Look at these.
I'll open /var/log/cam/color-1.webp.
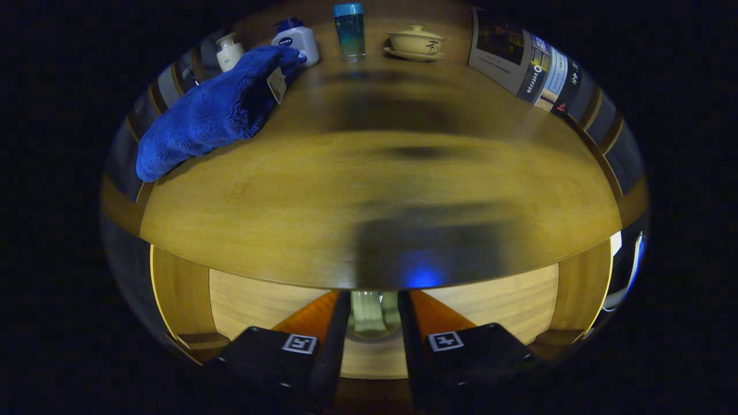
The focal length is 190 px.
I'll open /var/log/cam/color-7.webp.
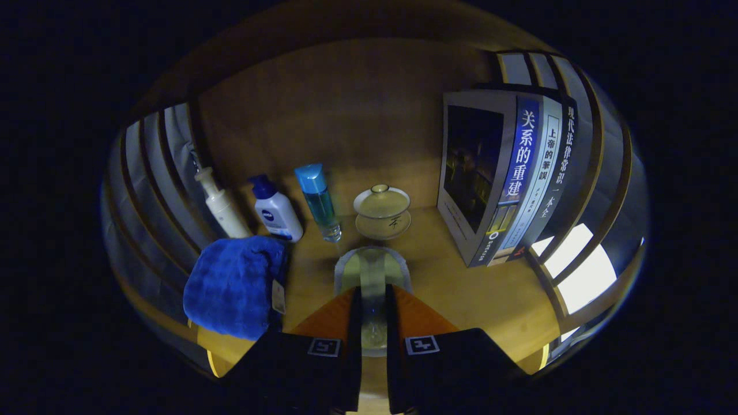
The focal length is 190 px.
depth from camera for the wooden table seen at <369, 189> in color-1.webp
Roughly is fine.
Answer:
Roughly 0.09 metres.
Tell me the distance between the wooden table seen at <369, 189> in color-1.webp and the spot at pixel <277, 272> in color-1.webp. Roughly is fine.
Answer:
About 0.06 metres apart.
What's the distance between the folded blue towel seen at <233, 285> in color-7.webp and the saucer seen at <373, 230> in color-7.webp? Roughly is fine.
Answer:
About 0.23 metres.
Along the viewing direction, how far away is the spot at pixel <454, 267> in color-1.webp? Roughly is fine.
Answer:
Roughly 0.07 metres from the viewpoint.
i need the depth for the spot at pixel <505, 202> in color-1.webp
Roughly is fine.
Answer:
Somewhere near 0.08 metres.
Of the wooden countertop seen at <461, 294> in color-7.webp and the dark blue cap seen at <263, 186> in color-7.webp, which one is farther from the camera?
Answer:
I think the dark blue cap.
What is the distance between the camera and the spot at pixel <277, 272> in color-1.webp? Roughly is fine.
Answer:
I'd estimate 0.07 metres.
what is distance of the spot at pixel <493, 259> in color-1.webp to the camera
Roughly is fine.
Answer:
Roughly 0.07 metres from the viewpoint.
